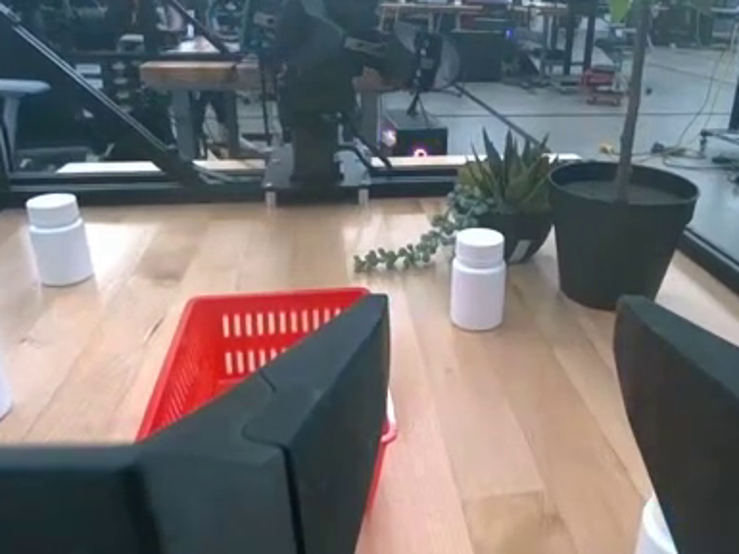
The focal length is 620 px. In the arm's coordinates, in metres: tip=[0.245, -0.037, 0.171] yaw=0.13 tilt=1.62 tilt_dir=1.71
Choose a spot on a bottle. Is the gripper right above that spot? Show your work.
Bottle: pixel (478, 269)
Spot straight below the gripper: below the picture
Offset right in the picture ≈ 0.017 m
Offset up in the picture ≈ 0.331 m
Picture right, in the arm's axes = (cos(yaw), sin(yaw)) = (cos(0.13), sin(0.13)) = (0.992, 0.130)
Picture up, in the arm's axes = (-sin(yaw), cos(yaw)) = (-0.130, 0.992)
Move = offset right × picture right + offset up × picture up = 0.017 × (0.992, 0.130) + 0.331 × (-0.130, 0.992) = (-0.026, 0.331) m
New position = tip + move = (0.245, -0.037) + (-0.026, 0.331) = (0.219, 0.294) m
Length of the move = √((-0.026)² + 0.331²) = 0.332 m
Lined up (within 0.02 m)? 0.332 ≥ 0.02, so no
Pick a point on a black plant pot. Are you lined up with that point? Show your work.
Black plant pot: pixel (617, 238)
Spot straight below the gripper: below the picture
Offset right in the picture ≈ 0.126 m
Offset up in the picture ≈ 0.362 m
Picture right, in the arm's axes = (cos(yaw), sin(yaw)) = (cos(0.13), sin(0.13)) = (0.992, 0.130)
Picture up, in the arm's axes = (-sin(yaw), cos(yaw)) = (-0.130, 0.992)
Move = offset right × picture right + offset up × picture up = 0.126 × (0.992, 0.130) + 0.362 × (-0.130, 0.992) = (0.078, 0.375) m
New position = tip + move = (0.245, -0.037) + (0.078, 0.375) = (0.323, 0.338) m
Length of the move = √(0.078² + 0.375²) = 0.383 m
Lined up (within 0.02 m)? 0.383 ≥ 0.02, so no
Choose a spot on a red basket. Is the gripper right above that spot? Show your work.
Red basket: pixel (240, 330)
Spot straight below the gripper: below the picture
Offset right in the picture ≈ -0.133 m
Offset up in the picture ≈ 0.248 m
Picture right, in the arm's axes = (cos(yaw), sin(yaw)) = (cos(0.13), sin(0.13)) = (0.992, 0.130)
Picture up, in the arm's axes = (-sin(yaw), cos(yaw)) = (-0.130, 0.992)
Move = offset right × picture right + offset up × picture up = -0.133 × (0.992, 0.130) + 0.248 × (-0.130, 0.992) = (-0.164, 0.229) m
New position = tip + move = (0.245, -0.037) + (-0.164, 0.229) = (0.081, 0.192) m
Length of the move = √((-0.164)² + 0.229²) = 0.282 m
Lined up (within 0.02 m)? 0.282 ≥ 0.02, so no
